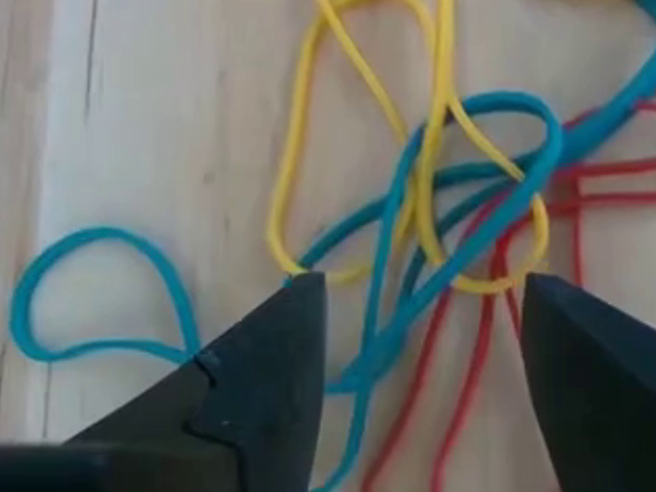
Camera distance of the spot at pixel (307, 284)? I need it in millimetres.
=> Roughly 102mm
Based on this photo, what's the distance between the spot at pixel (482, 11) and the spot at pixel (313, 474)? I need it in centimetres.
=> Roughly 9.8cm
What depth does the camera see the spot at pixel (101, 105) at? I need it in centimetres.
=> Roughly 15.9cm
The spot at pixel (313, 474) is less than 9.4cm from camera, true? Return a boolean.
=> False
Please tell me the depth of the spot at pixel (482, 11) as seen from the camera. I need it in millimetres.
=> Roughly 135mm
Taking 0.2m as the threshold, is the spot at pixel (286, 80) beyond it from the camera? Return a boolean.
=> False
